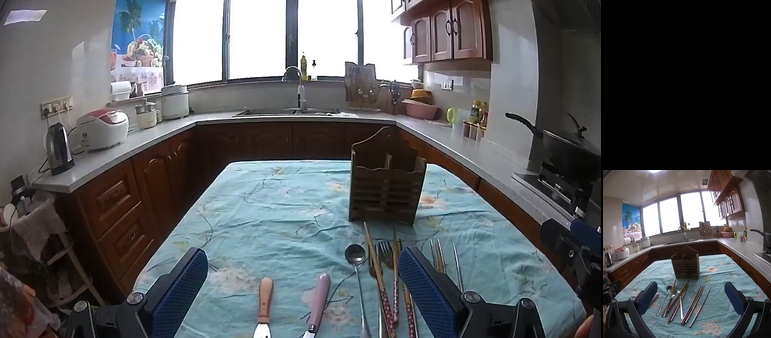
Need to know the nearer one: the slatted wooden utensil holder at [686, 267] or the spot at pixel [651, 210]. The slatted wooden utensil holder at [686, 267]
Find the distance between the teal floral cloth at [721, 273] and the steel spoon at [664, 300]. 0.35 m
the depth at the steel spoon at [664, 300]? 0.29 m
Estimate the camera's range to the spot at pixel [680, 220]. 2.11 m
